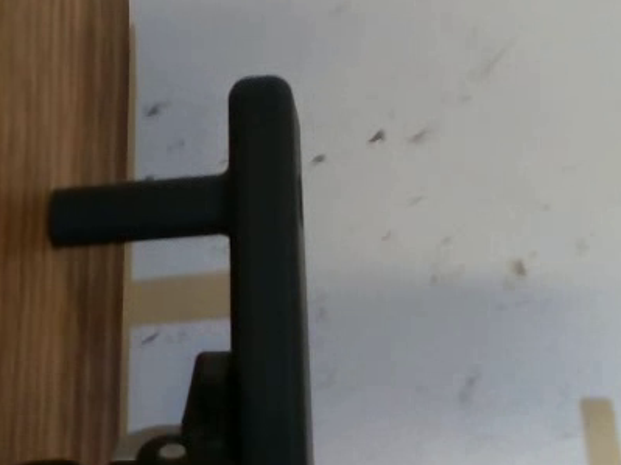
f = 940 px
- Has pixel (505, 375) got more than 0.4m of space between it and the camera? True or false?
- false
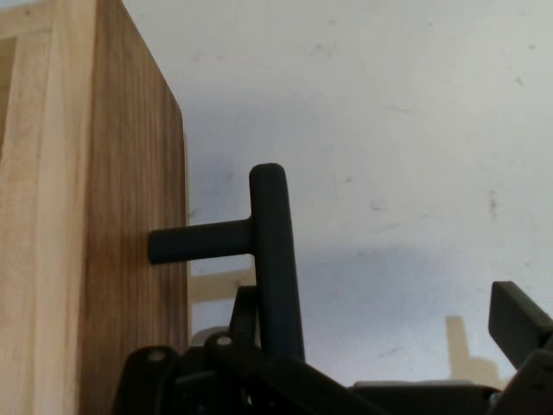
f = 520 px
- Has pixel (410, 143) got more than 0.2m of space between it and the camera? True or false?
- true
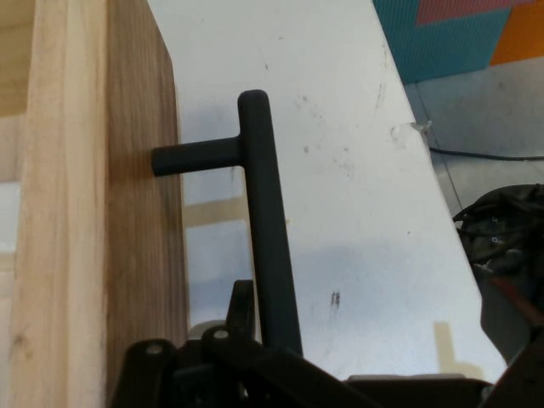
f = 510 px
- Has the handle at pixel (264, 230) got more than 0.09m of space between it and the camera? True or false?
- true
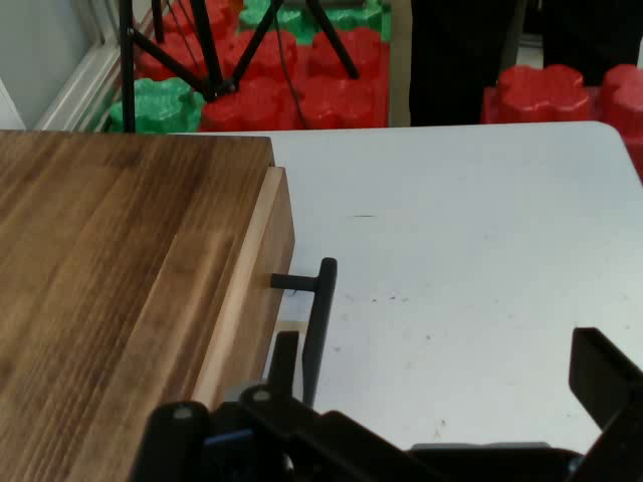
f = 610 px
- Has the handle at pixel (320, 321) got more than 1.2m of space between it and the camera? True or false?
- false
